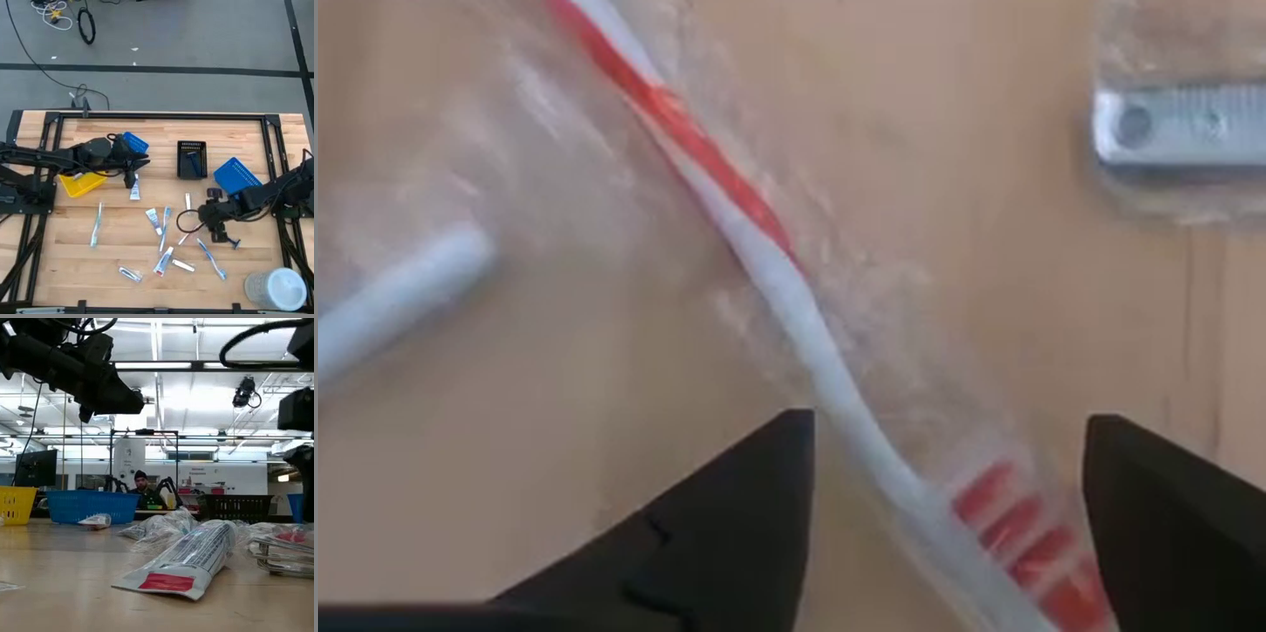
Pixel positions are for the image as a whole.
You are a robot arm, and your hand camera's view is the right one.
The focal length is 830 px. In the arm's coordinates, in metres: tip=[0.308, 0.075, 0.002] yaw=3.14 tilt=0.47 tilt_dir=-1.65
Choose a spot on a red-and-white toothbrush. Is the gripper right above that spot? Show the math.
Red-and-white toothbrush: pixel (750, 245)
Going straight down, the gripper lands at: (956, 434)
Error right in the image: about -0.030 m
Error up in the image: about 0.028 m
Image right, in the arm's axes = (cos(yaw), sin(yaw)) = (cos(3.14), sin(3.14)) = (-1.000, 0.002)
Image up, in the arm's axes = (-sin(yaw), cos(yaw)) = (-0.002, -1.000)
Move = error right * image right + error up * image up = -0.030 * (-1.000, 0.002) + 0.028 * (-0.002, -1.000) = (0.030, -0.028) m
Target = tip + move = (0.308, 0.075) + (0.030, -0.028) = (0.338, 0.047) m
Distance to move = sqrt(0.030^2 + (-0.028)^2) = 0.041 m
Lined up (within 0.02 m)? 0.041 >= 0.02, so no
